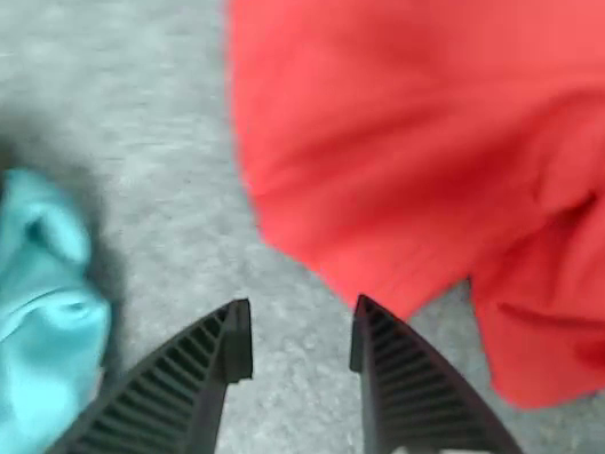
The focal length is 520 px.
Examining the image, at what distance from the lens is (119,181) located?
0.23 metres

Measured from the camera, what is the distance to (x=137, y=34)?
22.8 centimetres

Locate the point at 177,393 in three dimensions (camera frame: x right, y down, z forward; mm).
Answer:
(-23, 31, 96)

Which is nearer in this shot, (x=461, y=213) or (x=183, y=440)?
(x=183, y=440)

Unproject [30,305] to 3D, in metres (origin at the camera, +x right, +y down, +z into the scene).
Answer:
(-0.102, 0.030, 0.191)

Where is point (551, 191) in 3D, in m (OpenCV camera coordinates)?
(0.078, -0.011, 0.166)

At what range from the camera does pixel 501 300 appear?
0.589ft

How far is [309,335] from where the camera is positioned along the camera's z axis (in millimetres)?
213

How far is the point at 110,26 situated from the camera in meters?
0.23

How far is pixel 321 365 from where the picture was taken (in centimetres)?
21.2

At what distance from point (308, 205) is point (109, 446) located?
132 mm

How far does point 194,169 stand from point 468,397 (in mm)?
158

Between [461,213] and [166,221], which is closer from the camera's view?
[461,213]

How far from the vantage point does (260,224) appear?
21.3 centimetres

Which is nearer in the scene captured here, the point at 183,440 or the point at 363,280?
the point at 183,440

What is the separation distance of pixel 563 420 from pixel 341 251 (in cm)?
10.5

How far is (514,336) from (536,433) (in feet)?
0.16

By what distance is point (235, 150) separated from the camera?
0.22 m

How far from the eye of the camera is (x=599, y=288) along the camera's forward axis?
0.516 feet

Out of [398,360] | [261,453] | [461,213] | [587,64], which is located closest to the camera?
[398,360]

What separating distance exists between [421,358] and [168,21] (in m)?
0.19

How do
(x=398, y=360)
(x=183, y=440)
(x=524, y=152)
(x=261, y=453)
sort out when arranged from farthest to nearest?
(x=261, y=453), (x=524, y=152), (x=398, y=360), (x=183, y=440)

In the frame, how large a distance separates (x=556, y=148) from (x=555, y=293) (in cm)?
4.5
